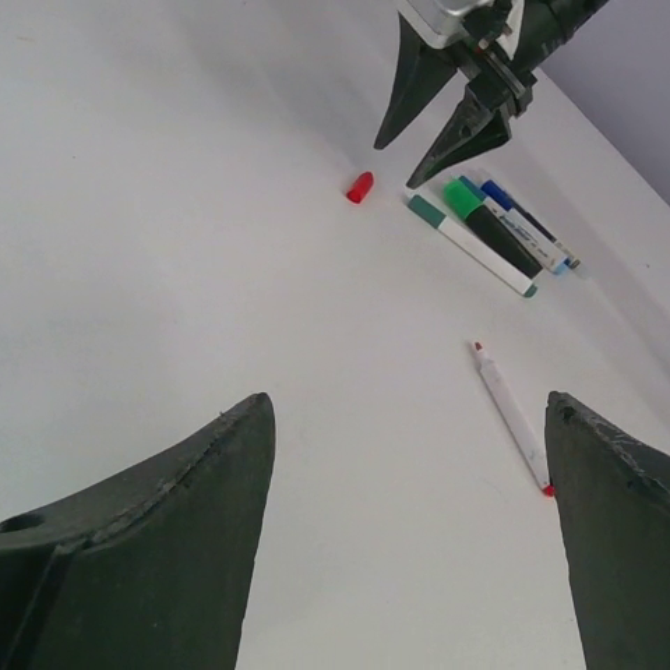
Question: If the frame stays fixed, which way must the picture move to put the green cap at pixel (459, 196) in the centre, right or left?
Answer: left

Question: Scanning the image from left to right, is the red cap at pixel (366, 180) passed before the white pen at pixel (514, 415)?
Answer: yes

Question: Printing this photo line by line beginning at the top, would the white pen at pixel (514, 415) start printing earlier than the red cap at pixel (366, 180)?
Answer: no

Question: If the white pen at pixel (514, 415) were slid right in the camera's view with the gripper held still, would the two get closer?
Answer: no

